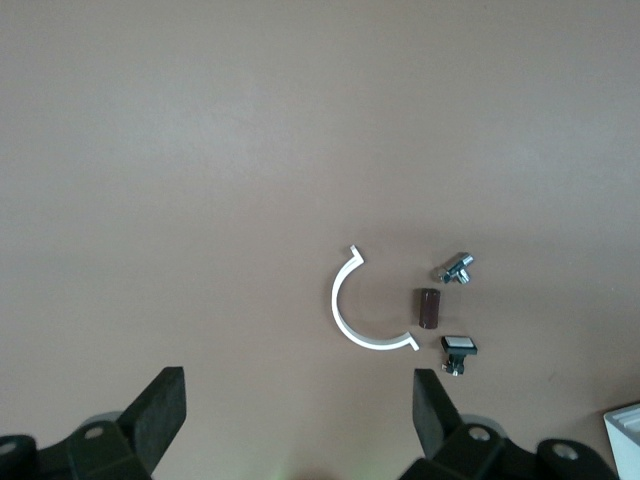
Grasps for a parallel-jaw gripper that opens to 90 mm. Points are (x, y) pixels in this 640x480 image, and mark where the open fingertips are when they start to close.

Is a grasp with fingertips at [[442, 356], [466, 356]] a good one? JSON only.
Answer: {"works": true}

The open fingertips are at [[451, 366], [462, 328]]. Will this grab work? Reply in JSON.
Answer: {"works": false, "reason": "finger_hits_object"}

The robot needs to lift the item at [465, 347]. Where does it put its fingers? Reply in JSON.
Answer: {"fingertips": [[436, 350], [477, 344]]}

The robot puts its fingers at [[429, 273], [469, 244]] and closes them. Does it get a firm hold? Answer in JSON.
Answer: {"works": false, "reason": "slips"}

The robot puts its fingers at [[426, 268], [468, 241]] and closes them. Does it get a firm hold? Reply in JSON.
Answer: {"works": false, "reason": "misses"}

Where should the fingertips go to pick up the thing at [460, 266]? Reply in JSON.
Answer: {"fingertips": [[447, 257], [467, 285]]}

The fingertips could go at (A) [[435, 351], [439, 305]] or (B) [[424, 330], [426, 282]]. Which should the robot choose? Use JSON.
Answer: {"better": "B", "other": "finger_hits_object"}

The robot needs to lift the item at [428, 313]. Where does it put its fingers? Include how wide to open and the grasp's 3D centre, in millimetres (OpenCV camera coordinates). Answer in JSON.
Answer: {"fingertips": [[413, 306], [441, 307]], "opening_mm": 47, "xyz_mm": [171, 102, 636]}

